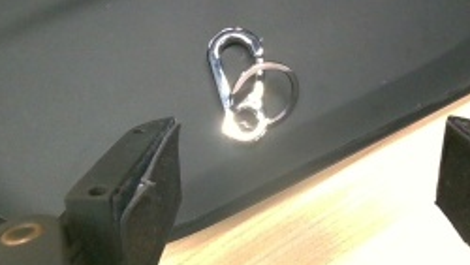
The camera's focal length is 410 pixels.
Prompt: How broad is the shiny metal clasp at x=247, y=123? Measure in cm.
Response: approximately 3.3 cm

